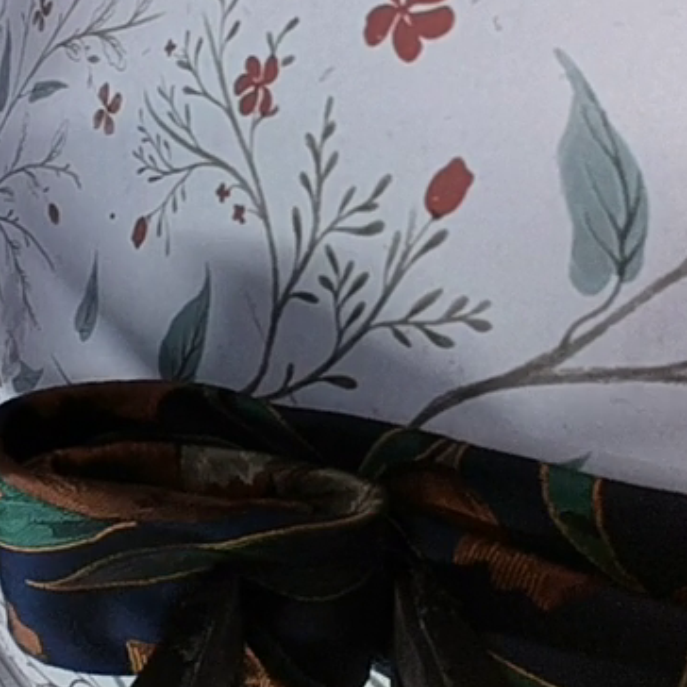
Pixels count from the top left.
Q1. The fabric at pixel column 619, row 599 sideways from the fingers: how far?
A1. Right by 1.5 in.

